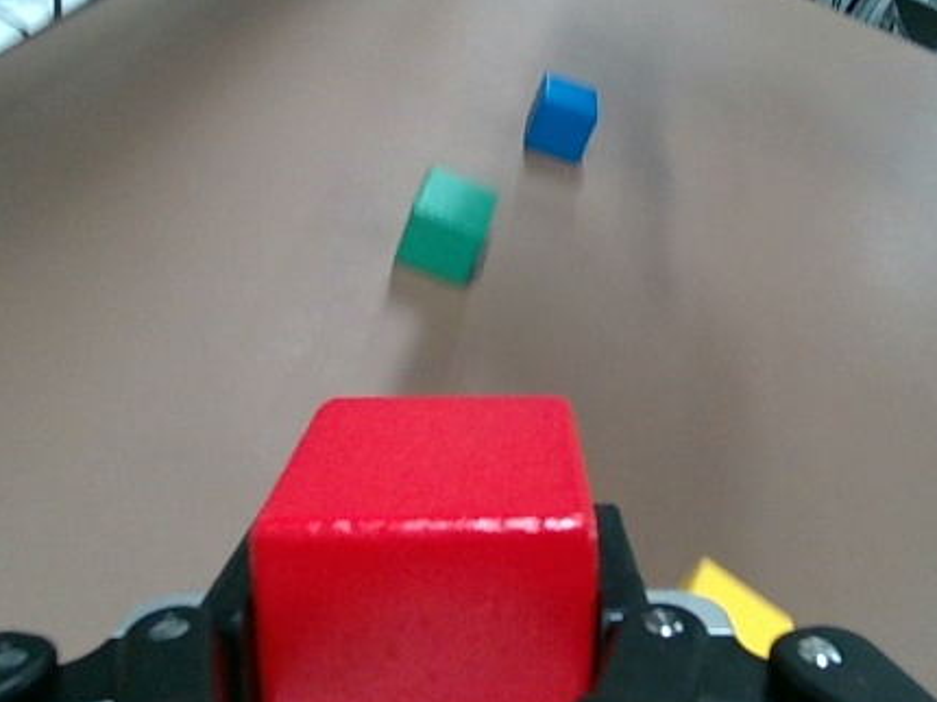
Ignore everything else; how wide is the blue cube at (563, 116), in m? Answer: I'd put it at 0.053 m.
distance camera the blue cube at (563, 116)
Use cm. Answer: 71.0 cm.
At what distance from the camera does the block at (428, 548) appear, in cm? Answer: 11.8 cm or so.
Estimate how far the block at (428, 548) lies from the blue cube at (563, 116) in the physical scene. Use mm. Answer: Best guess: 612 mm.
